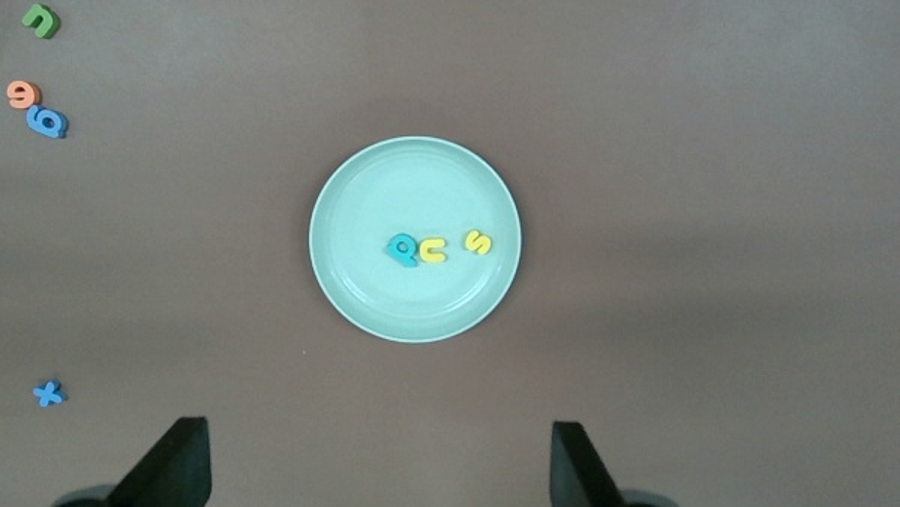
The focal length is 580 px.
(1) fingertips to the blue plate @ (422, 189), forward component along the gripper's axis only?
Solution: 39.8 centimeters.
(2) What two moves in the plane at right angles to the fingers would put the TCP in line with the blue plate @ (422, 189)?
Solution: 1.3 centimeters to the right and 4.6 centimeters up in the end effector's frame.
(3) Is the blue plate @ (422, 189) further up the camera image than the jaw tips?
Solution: Yes.
